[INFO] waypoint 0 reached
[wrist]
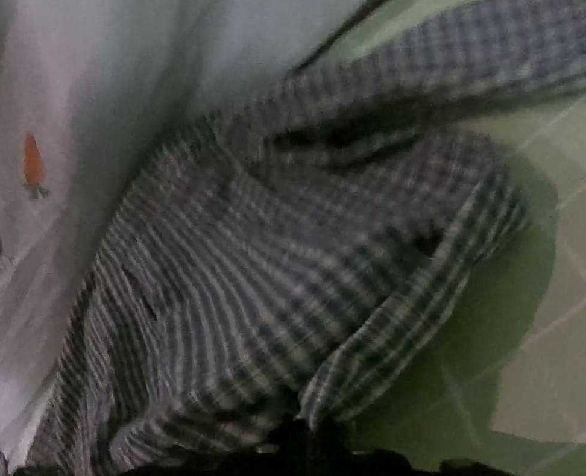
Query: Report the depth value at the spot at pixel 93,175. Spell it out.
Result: Forty-two centimetres
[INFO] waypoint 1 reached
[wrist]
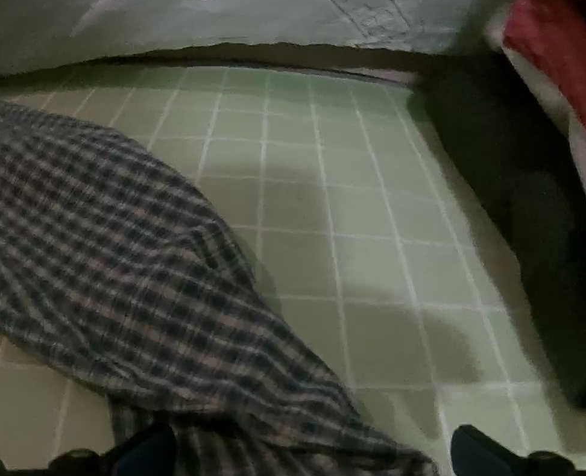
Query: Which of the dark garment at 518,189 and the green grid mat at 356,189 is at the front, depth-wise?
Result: The dark garment
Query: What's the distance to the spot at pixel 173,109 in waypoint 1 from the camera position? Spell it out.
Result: Thirty-three centimetres
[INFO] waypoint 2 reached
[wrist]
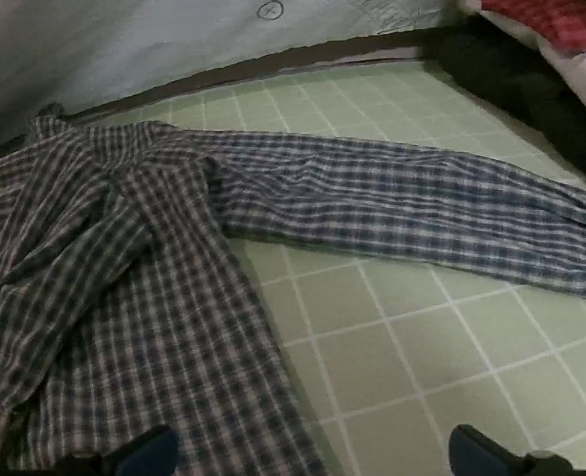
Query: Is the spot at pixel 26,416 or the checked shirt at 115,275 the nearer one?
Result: The spot at pixel 26,416
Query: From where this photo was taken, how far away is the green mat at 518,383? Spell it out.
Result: Eighteen centimetres
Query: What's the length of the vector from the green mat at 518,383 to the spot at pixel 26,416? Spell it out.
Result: Twenty-five centimetres
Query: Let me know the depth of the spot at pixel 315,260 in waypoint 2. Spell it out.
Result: Twenty-six centimetres
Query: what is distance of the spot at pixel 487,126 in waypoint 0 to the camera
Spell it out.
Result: Twenty-two centimetres
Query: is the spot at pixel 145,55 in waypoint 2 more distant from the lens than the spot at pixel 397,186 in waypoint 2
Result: Yes
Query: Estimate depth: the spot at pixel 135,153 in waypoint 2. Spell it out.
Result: Thirty-nine centimetres
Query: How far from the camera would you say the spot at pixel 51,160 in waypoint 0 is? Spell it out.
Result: Thirty-nine centimetres
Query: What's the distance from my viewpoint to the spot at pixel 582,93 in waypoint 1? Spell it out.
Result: Nineteen centimetres
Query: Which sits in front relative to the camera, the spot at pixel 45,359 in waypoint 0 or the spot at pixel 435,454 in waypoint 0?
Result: The spot at pixel 435,454 in waypoint 0
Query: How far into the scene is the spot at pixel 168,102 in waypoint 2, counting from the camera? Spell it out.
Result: Fifty-three centimetres
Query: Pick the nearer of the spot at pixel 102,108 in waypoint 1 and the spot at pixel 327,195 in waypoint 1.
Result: The spot at pixel 327,195 in waypoint 1
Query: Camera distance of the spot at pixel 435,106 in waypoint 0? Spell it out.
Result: Twenty-four centimetres
